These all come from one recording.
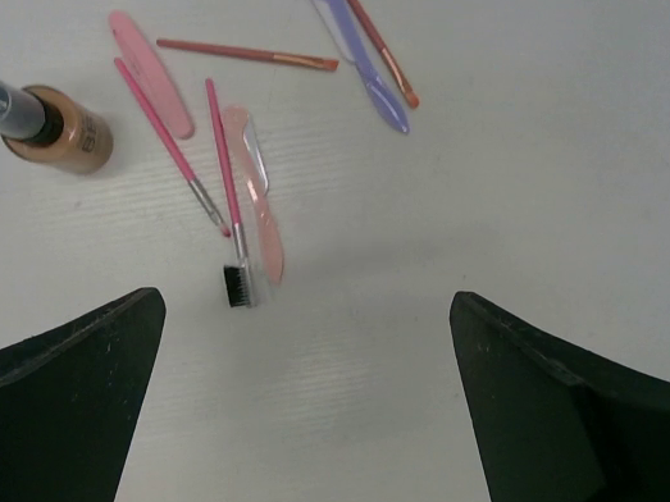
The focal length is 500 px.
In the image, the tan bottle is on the left.
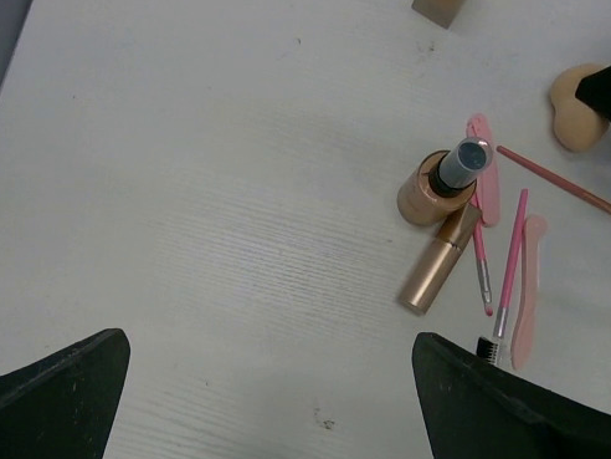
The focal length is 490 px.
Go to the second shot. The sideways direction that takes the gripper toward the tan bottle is right.
